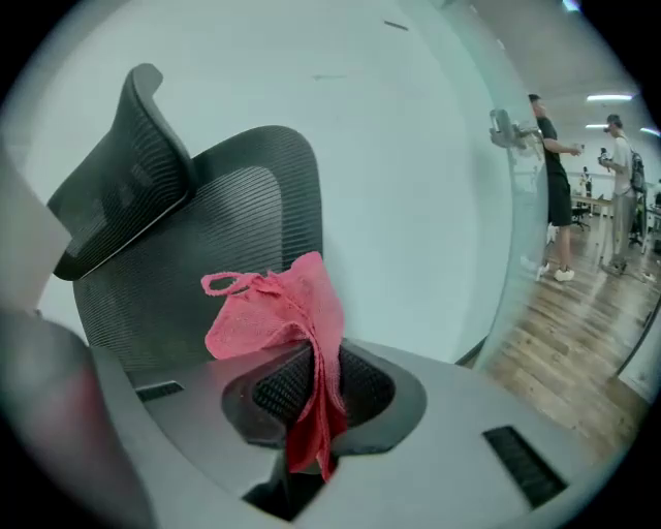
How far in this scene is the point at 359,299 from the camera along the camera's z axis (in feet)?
0.52

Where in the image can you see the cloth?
(281, 309)

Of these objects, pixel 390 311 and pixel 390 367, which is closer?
pixel 390 367

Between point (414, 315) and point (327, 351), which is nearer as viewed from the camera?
point (327, 351)

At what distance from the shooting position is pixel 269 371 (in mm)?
57

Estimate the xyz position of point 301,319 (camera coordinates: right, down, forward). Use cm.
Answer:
(-2.0, 3.8, 9.9)

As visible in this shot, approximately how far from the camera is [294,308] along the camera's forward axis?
10.1cm

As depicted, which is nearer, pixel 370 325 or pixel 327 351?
pixel 327 351

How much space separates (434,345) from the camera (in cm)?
16.6

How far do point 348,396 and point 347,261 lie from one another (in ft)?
0.38

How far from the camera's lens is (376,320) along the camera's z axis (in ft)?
0.53

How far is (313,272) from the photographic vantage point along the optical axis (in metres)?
0.10

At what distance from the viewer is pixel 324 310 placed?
100mm

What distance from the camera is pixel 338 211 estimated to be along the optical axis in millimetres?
158

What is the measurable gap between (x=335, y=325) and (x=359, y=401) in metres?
0.05

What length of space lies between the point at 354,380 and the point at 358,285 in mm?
94

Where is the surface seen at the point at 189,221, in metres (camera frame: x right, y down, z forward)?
(-0.169, -0.050, 0.146)
